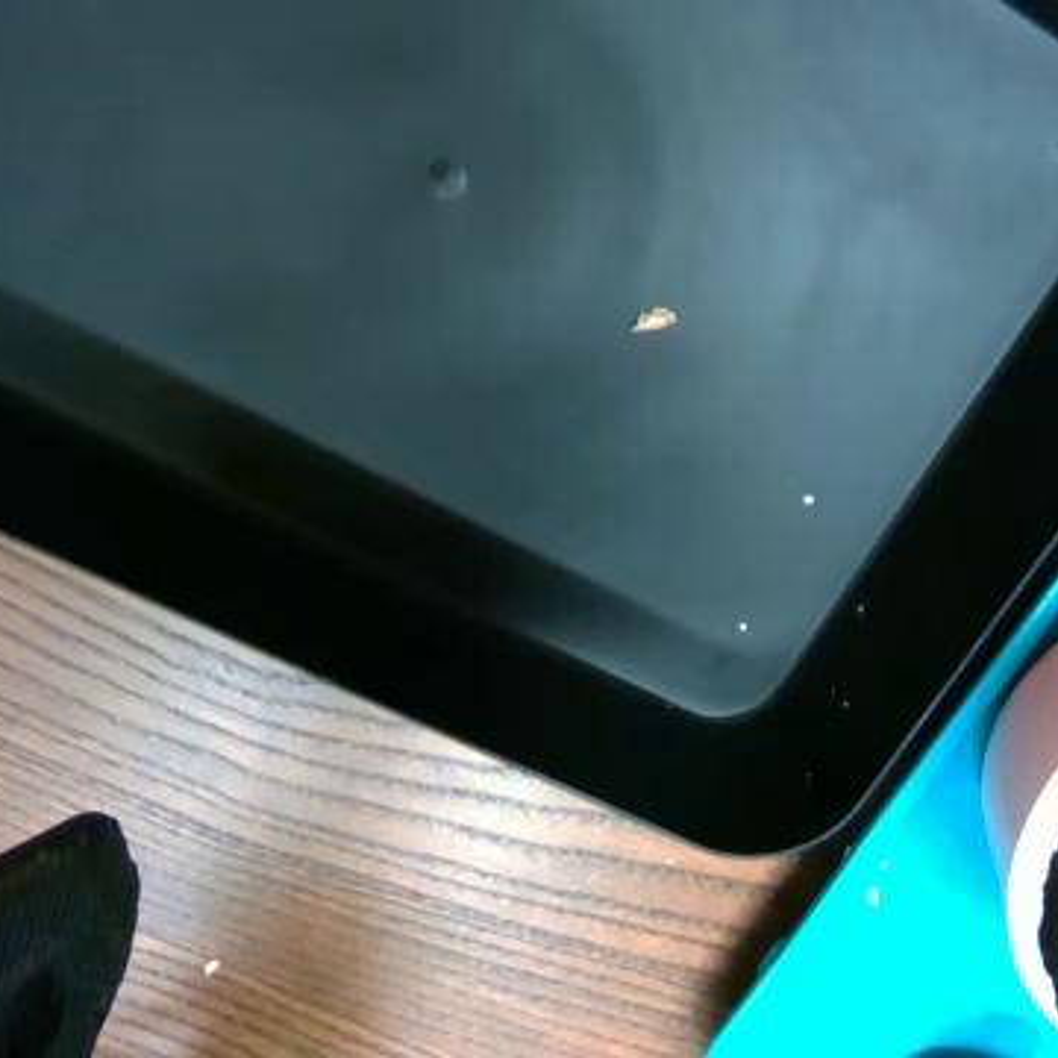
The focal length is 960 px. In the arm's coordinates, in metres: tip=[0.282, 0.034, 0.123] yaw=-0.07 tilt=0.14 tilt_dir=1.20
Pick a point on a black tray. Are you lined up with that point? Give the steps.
Black tray: at (665, 553)
Where the gripper would land: (565, 503)
Gap right in the image ≈ 0.024 m
Gap up in the image ≈ -0.012 m
Image right, in the arm's axes = (cos(yaw), sin(yaw)) = (cos(-0.07), sin(-0.07)) = (0.998, -0.070)
Image up, in the arm's axes = (-sin(yaw), cos(yaw)) = (0.070, 0.998)
Move = gap right × image right + gap up × image up = 0.024 × (0.998, -0.070) + (-0.012) × (0.070, 0.998) = (0.023, -0.014) m
New position = tip + move = (0.282, 0.034) + (0.023, -0.014) = (0.305, 0.020) m
Distance to move = √(0.023² + (-0.014)²) = 0.027 m
Lined up (within 0.02 m)? 0.027 ≥ 0.02, so no
